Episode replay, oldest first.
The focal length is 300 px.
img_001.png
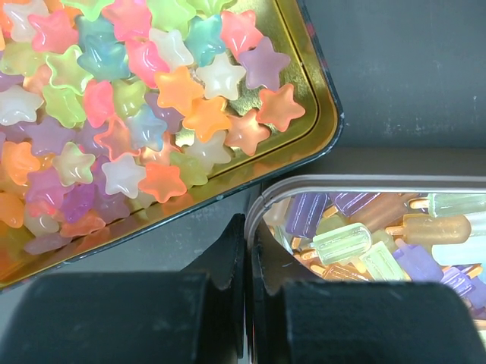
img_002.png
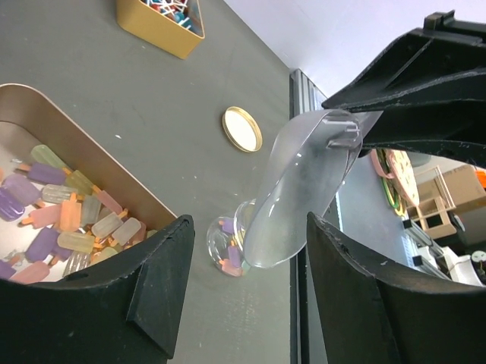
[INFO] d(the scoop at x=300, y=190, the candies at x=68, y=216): 201 millimeters
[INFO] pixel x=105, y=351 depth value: 66 millimeters
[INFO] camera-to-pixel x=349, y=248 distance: 97 millimeters
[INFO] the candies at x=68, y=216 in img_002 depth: 253 millimeters
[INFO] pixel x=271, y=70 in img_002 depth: 708 millimeters
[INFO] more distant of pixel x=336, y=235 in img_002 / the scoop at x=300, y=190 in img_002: The scoop at x=300, y=190 in img_002
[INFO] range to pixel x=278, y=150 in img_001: 138 millimeters
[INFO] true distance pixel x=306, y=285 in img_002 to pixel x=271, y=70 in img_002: 495 millimeters
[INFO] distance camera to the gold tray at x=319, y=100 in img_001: 130 millimeters
